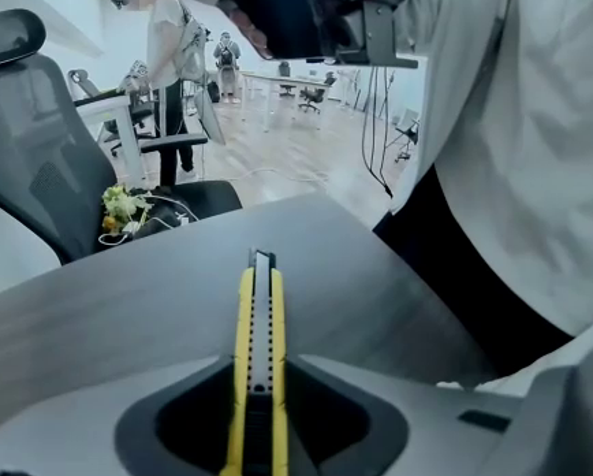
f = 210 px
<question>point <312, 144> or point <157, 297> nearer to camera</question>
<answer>Point <157, 297>.</answer>
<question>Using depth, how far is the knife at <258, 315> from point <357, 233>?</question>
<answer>5.3 in.</answer>
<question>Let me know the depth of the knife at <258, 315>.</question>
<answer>4.4 in.</answer>
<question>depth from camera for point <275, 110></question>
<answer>157.0 in.</answer>
